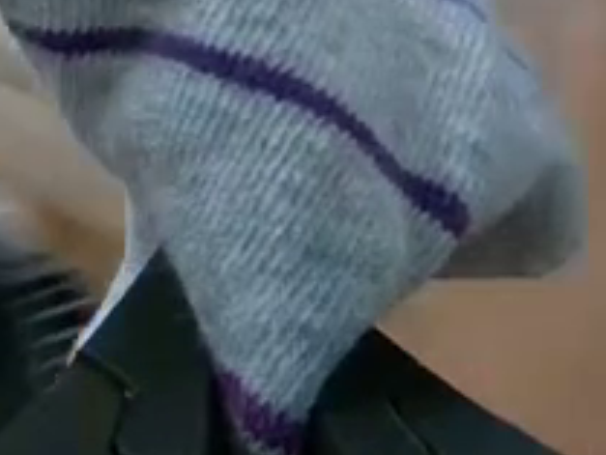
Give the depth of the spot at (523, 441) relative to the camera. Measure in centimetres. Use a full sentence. The camera is separated from the spot at (523, 441) by 6.8 cm.
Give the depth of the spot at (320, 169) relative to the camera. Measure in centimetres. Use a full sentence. The camera is separated from the spot at (320, 169) by 8.1 cm.
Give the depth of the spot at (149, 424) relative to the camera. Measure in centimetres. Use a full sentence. The camera is separated from the spot at (149, 424) by 6.5 cm.
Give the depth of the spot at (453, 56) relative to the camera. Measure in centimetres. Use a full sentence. The camera is separated from the spot at (453, 56) by 8.8 cm.
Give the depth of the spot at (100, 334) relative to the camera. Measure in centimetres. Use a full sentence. The camera is separated from the spot at (100, 334) by 7.9 cm.
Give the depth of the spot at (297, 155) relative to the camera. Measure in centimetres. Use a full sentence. The camera is separated from the spot at (297, 155) by 8.1 cm.
